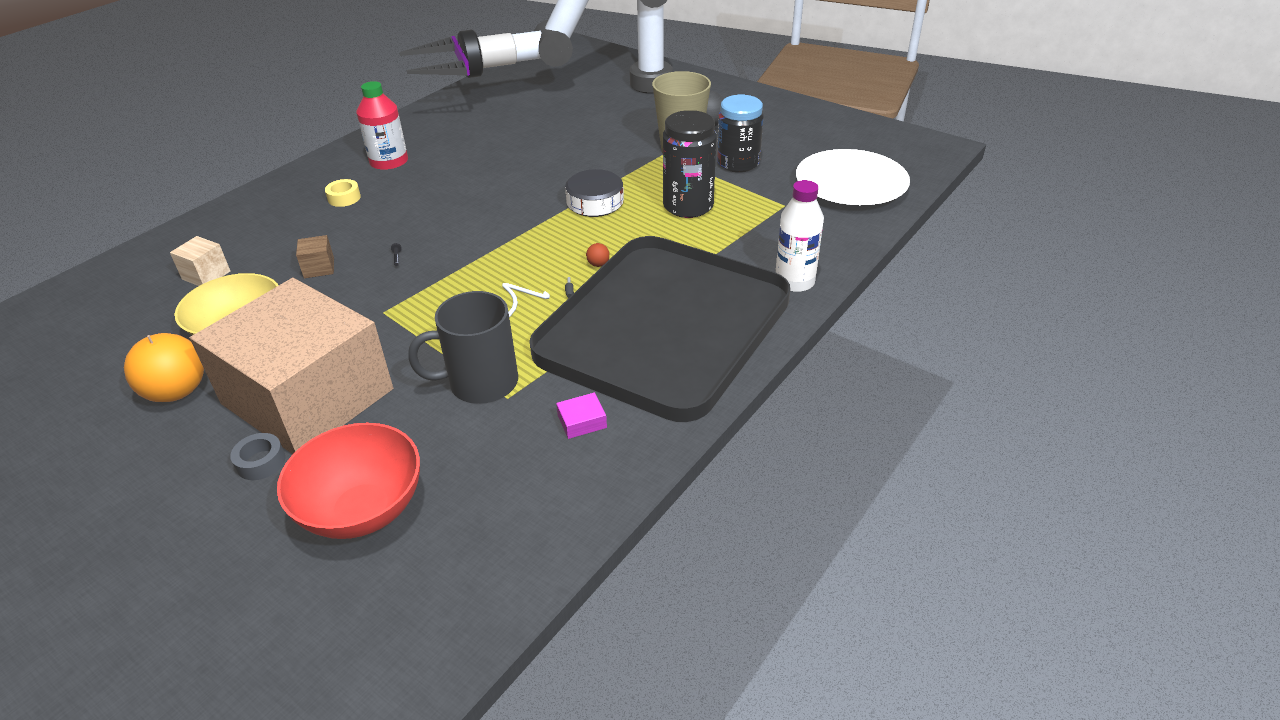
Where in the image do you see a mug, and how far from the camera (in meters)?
(476, 355), 0.926 meters

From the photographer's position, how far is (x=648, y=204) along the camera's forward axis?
1284mm

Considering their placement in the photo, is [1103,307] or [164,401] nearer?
[164,401]

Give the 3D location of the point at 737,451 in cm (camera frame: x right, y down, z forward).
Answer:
(24.0, 22.6, 213.4)

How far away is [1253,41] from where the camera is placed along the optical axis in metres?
3.40

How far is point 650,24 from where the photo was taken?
150.1cm

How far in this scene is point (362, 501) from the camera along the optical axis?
2.842 ft

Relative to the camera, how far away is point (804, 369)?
92.68 inches

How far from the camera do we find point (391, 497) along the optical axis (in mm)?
868

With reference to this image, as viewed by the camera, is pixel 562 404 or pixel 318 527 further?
pixel 562 404

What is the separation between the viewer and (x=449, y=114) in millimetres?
1525

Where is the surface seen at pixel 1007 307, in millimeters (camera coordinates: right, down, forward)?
(1077, -154, 2537)

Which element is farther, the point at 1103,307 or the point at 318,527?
the point at 1103,307

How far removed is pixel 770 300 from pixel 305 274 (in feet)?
2.02

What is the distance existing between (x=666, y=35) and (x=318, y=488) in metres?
3.73

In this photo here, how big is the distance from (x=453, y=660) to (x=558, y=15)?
1123 mm

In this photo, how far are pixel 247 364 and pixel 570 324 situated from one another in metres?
0.37

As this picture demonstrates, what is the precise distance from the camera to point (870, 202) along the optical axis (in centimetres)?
124.7
